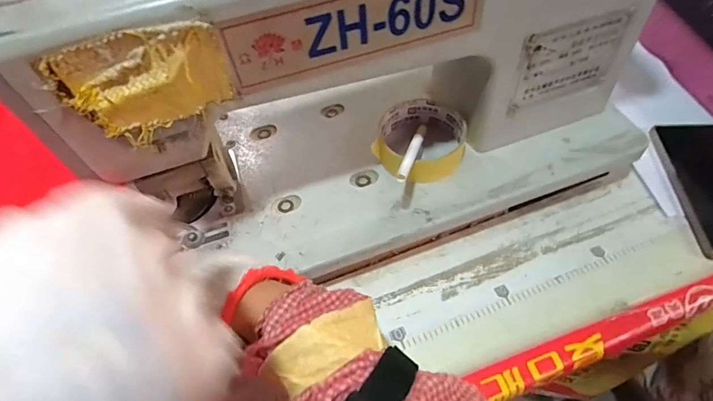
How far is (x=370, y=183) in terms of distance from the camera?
38.4cm

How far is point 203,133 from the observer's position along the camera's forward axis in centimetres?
28.1

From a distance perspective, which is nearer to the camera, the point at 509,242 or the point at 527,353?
the point at 527,353

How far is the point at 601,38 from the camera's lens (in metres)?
0.333

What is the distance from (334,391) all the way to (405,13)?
0.729 feet

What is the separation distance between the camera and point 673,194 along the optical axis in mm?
414

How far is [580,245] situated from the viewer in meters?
0.390

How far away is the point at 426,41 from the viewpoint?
0.279 m

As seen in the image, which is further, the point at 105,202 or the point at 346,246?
the point at 346,246

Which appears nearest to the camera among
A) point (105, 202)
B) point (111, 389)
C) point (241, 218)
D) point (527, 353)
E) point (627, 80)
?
point (111, 389)

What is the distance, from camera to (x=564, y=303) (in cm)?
35.6

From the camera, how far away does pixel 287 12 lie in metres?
0.234

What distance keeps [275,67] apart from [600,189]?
0.353m

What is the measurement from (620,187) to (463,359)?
25.1 cm

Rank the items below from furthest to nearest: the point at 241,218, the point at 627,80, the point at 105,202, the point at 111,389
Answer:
the point at 627,80, the point at 241,218, the point at 105,202, the point at 111,389

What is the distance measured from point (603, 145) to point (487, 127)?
11.5 centimetres

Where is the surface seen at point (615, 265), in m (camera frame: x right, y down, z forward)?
(0.236, 0.059, 0.375)

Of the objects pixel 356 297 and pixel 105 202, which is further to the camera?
pixel 356 297

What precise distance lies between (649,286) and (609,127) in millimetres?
150

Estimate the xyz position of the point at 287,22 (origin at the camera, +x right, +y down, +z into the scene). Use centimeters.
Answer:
(-4.0, -10.3, 23.9)

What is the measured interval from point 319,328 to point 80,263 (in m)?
0.126

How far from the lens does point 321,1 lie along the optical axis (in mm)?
236

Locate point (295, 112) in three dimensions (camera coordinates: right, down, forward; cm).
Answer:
(-6.6, -9.5, 44.3)
